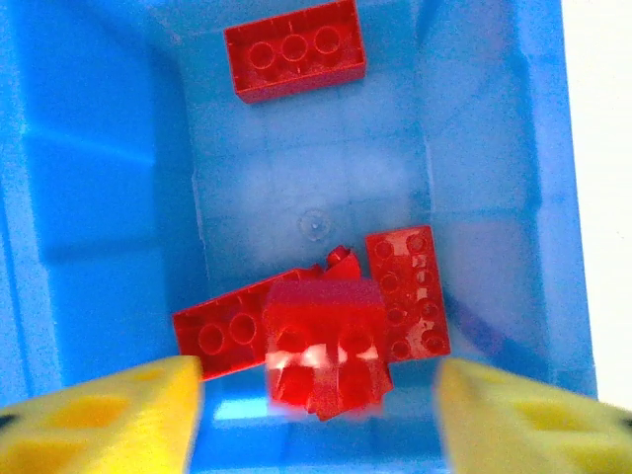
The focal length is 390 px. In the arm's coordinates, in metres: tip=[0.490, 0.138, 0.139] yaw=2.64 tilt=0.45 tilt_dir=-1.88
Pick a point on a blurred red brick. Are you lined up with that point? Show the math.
Blurred red brick: pixel (326, 346)
Spot straight below the gripper: (325, 348)
Error right in the image ≈ 0.000 m
Error up in the image ≈ 0.000 m
Image right, in the arm's axes = (cos(yaw), sin(yaw)) = (cos(2.64), sin(2.64)) = (-0.877, 0.481)
Image up, in the arm's axes = (-sin(yaw), cos(yaw)) = (-0.481, -0.877)
Move = error right × image right + error up × image up = 0.000 × (-0.877, 0.481) + 0.000 × (-0.481, -0.877) = (0.000, 0.000) m
Goal = tip + move = (0.490, 0.138) + (0.000, 0.000) = (0.490, 0.138) m
Distance to move = √(0.000² + 0.000²) = 0.000 m
Lined up (within 0.02 m)? 0.000 < 0.02, so yes
